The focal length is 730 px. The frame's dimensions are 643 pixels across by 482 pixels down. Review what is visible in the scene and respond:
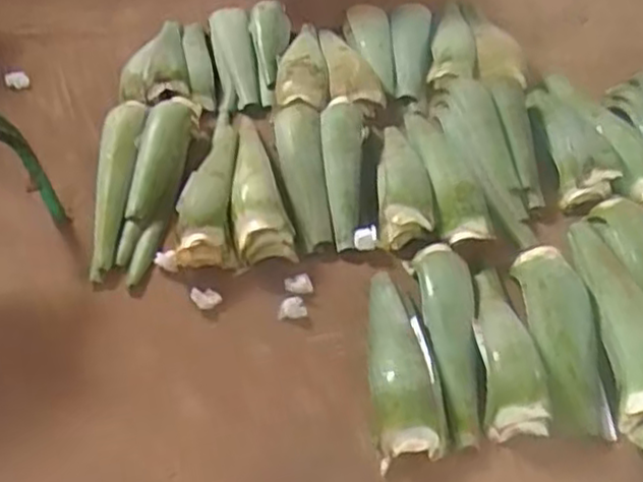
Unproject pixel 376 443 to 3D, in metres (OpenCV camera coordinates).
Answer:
(0.076, 0.278, 1.004)

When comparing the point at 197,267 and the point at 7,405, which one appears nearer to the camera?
the point at 7,405

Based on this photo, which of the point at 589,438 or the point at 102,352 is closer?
the point at 589,438

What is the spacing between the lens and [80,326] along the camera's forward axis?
3.889 ft

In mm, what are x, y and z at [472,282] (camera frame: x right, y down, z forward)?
(242, 66, 1174)

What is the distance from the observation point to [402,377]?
1012 mm

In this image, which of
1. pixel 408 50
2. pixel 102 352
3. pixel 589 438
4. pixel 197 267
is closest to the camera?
pixel 589 438

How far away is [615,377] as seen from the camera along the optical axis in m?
1.049

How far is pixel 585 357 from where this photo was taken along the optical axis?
108.0 cm

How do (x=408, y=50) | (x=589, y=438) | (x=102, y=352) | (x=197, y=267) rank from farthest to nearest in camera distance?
(x=408, y=50), (x=197, y=267), (x=102, y=352), (x=589, y=438)

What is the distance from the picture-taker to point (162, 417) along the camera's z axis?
1087 millimetres

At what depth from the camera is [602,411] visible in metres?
1.034

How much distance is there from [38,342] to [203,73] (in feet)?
2.717

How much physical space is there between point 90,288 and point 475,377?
0.658 meters

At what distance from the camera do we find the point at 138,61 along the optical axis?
1.757m

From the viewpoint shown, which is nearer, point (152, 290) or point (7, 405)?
point (7, 405)

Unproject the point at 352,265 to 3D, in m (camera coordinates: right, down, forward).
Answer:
(0.055, 0.044, 1.293)

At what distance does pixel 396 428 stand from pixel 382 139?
708 millimetres

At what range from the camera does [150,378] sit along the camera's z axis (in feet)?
3.690

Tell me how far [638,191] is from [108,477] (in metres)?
1.042

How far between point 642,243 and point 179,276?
799 millimetres

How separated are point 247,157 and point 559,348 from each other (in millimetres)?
724

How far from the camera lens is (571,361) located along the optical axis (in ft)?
3.541
